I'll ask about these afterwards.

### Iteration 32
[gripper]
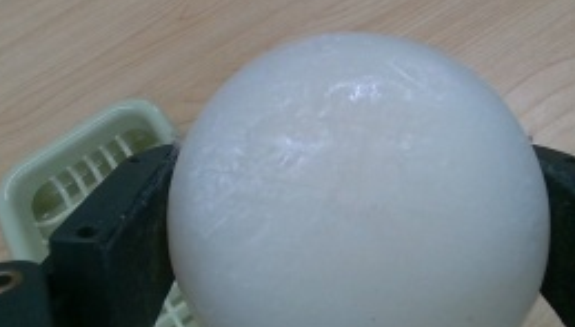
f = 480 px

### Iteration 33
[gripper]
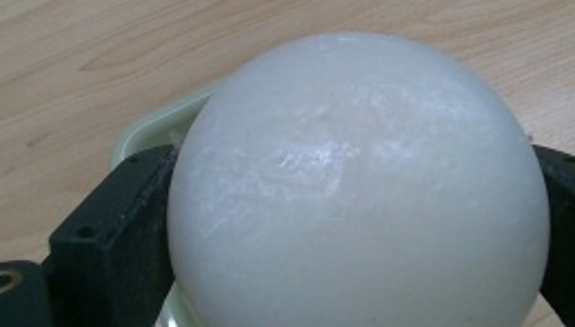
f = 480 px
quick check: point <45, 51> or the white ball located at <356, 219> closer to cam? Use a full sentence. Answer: In the comparison between point <45, 51> and the white ball located at <356, 219>, the closer to the camera is the white ball located at <356, 219>.
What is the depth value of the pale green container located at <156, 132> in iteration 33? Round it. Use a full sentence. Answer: The camera is separated from the pale green container located at <156, 132> in iteration 33 by 18 centimeters.
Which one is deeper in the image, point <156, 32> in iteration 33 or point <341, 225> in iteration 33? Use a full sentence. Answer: Between point <341, 225> in iteration 33 and point <156, 32> in iteration 33, the more distant from the lens is point <156, 32> in iteration 33.
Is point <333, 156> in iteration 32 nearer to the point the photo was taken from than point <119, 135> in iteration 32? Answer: Yes
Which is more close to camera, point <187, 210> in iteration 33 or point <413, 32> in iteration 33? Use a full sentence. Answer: In the comparison between point <187, 210> in iteration 33 and point <413, 32> in iteration 33, the closer to the camera is point <187, 210> in iteration 33.
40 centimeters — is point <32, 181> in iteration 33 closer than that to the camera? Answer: Yes
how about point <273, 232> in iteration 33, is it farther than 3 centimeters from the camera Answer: Yes
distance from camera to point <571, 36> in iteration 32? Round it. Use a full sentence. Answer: The camera sees point <571, 36> in iteration 32 at a depth of 25 centimeters.
